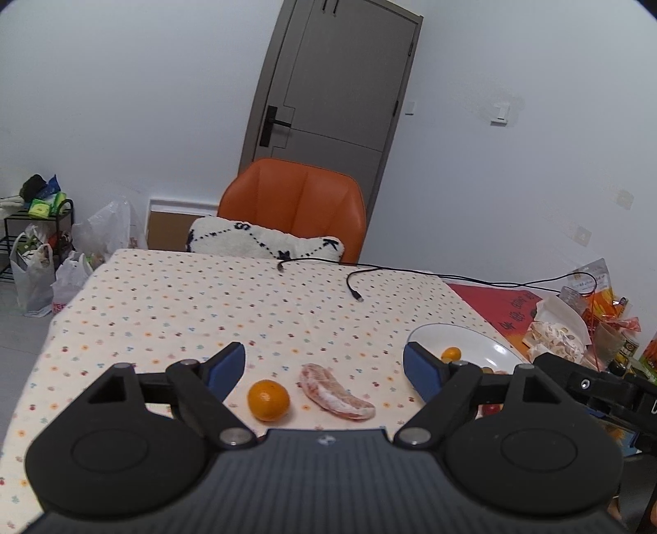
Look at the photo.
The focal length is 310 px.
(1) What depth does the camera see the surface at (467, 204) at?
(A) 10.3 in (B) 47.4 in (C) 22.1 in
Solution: (B)
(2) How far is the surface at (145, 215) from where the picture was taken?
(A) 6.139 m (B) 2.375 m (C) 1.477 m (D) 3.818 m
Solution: (C)
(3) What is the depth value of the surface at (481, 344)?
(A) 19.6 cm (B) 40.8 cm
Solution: (B)
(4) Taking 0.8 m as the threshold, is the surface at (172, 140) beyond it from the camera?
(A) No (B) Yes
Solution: (B)
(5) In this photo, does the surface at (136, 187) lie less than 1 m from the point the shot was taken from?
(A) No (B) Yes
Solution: (A)
